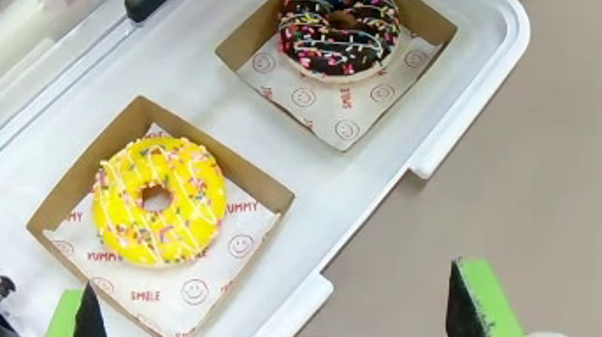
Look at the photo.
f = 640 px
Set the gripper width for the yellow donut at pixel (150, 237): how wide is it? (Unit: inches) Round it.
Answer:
4 inches, roughly.
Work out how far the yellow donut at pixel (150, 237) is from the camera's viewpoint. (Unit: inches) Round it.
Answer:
16 inches from the camera.
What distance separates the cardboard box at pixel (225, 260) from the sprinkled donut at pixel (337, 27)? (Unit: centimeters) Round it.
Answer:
Roughly 19 centimeters in a straight line.
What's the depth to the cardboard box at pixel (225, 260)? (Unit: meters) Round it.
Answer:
It's 0.43 meters away.
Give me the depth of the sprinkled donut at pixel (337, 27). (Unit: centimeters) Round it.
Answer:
The sprinkled donut at pixel (337, 27) sits about 47 centimeters away.
